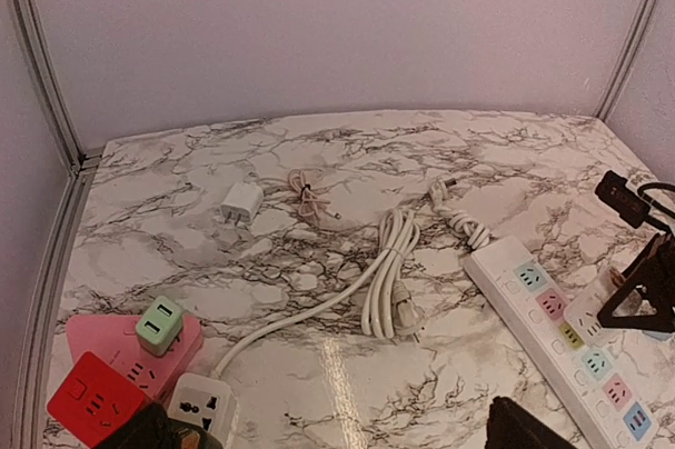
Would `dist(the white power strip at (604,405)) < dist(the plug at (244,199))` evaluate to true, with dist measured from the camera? Yes.
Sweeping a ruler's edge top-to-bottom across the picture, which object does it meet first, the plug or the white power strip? The plug.
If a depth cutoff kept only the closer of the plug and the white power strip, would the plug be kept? No.
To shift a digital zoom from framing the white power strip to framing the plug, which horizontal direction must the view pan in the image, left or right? Left.
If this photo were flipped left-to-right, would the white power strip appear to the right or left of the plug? Left.
